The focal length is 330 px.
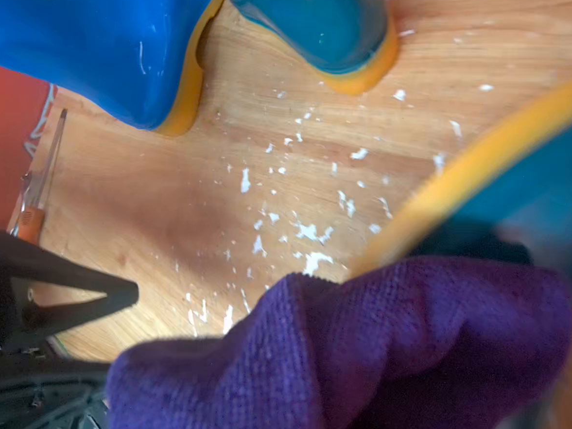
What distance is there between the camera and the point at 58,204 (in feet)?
1.622

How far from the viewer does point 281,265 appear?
0.793 feet

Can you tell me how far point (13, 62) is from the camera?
23.4cm

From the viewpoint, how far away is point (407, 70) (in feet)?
0.699

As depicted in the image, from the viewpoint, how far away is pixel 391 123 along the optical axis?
0.697 ft

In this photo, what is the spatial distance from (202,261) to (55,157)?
0.396 meters

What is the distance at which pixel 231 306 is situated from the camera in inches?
10.31

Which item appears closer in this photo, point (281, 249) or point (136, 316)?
point (281, 249)

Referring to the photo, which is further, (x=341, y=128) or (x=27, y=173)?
(x=27, y=173)

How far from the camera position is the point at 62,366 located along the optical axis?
15.0 cm

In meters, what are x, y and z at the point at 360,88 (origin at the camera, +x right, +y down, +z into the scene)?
(0.052, -0.081, 0.222)

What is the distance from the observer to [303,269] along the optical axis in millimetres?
230

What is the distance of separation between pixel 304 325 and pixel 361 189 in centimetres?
15.6

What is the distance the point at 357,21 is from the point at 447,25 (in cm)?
7.2

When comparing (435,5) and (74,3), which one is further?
(74,3)

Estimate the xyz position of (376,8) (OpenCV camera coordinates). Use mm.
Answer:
(52, -109, 180)

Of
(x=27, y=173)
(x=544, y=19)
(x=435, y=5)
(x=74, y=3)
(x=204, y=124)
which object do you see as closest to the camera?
(x=544, y=19)

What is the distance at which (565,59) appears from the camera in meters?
0.161

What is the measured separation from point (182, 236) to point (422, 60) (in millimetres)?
243

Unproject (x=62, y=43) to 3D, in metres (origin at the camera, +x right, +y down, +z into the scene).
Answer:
(-0.159, -0.114, 0.245)

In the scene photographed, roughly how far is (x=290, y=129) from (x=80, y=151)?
37.4 cm

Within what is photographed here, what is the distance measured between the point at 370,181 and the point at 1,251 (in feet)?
0.656

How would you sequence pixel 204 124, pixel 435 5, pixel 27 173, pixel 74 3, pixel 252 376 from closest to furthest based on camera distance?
pixel 252 376 < pixel 435 5 < pixel 74 3 < pixel 204 124 < pixel 27 173
